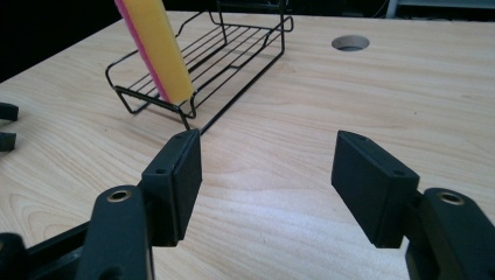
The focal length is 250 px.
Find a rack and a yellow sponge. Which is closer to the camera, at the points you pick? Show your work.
Rack: pixel (232, 43), depth ~ 41.6 cm
Yellow sponge: pixel (143, 13), depth ~ 19.4 cm
Comparison: 19.4 < 41.6
Closer: yellow sponge
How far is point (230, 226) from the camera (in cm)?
19.1
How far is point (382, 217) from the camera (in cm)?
7.2
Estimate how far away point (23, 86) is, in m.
0.44
